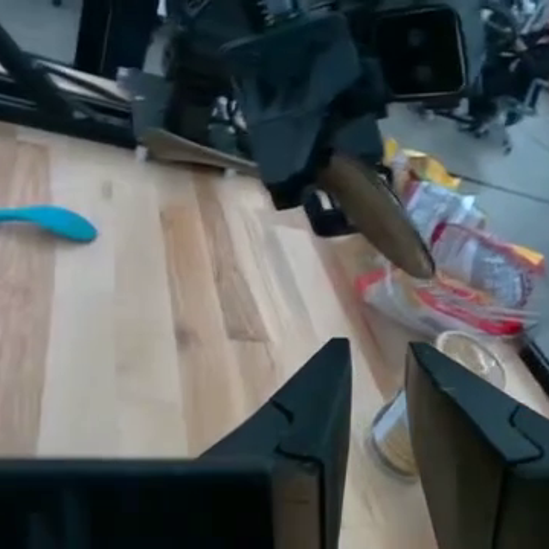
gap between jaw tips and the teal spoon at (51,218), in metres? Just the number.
0.396
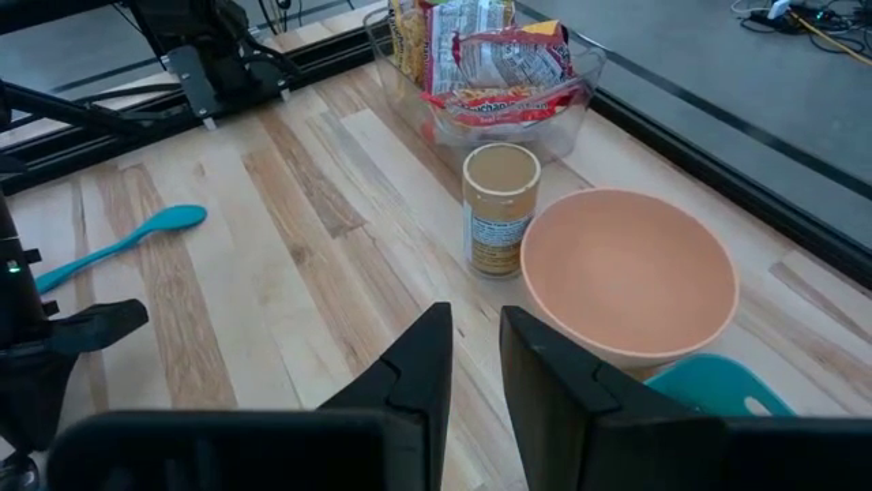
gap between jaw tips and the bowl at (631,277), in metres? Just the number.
0.310
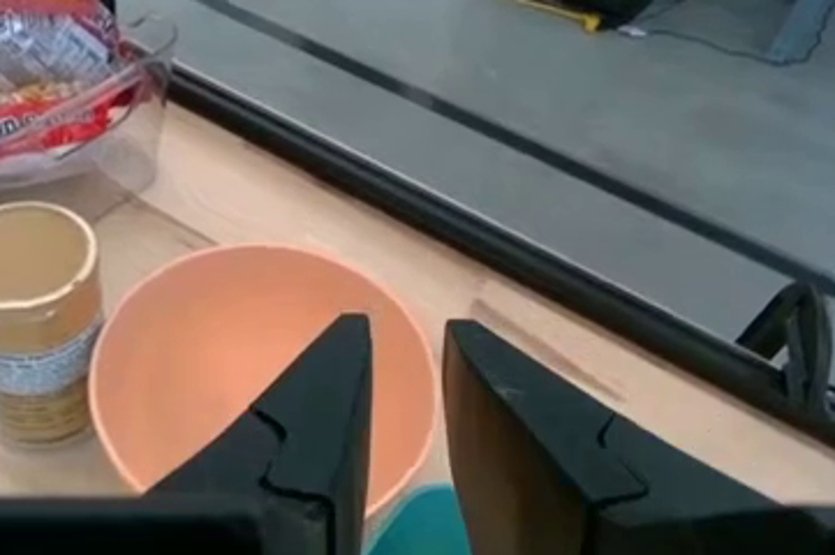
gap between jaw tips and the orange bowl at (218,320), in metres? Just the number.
0.283
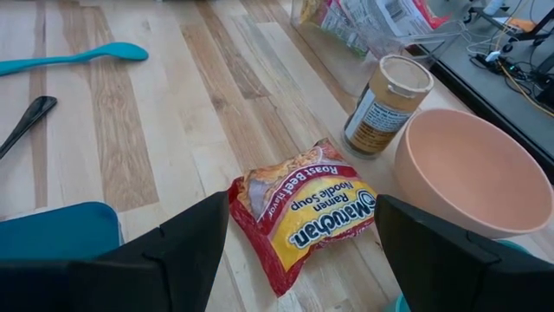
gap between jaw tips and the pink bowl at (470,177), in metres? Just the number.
0.313
